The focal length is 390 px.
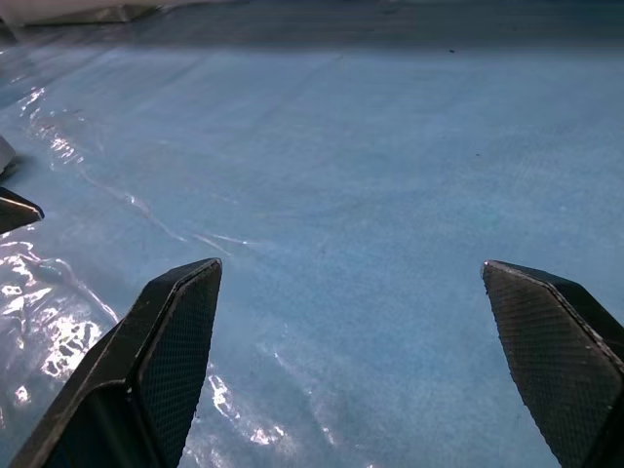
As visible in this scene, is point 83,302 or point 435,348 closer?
point 435,348

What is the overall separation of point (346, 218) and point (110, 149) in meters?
0.255

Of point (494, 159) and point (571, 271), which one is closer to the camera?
point (571, 271)

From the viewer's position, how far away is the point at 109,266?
0.234 meters

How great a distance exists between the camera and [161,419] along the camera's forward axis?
6.5 cm

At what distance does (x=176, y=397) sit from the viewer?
71 millimetres

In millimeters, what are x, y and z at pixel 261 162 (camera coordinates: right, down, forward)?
(-32, -54, 278)

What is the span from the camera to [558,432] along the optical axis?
2.81 inches

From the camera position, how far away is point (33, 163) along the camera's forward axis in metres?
0.369

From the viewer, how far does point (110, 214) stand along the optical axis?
27.6 cm

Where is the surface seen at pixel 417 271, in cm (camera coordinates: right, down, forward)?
(5.2, 1.6, 18.0)

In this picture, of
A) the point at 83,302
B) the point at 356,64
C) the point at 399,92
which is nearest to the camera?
the point at 83,302

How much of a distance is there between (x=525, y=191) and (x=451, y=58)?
0.178 meters

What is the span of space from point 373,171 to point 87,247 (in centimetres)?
19.3

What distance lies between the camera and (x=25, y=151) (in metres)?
0.393

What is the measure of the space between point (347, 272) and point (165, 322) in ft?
0.419

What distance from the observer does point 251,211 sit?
240 mm

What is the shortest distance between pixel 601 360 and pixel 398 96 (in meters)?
0.271

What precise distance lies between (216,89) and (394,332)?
32.9 cm

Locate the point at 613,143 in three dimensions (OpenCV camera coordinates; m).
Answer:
(0.170, -0.052, 0.210)

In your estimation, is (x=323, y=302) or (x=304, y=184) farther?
(x=304, y=184)

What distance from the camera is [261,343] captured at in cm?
17.1

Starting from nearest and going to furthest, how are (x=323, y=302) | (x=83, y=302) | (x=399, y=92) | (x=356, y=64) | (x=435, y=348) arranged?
(x=435, y=348), (x=323, y=302), (x=83, y=302), (x=399, y=92), (x=356, y=64)
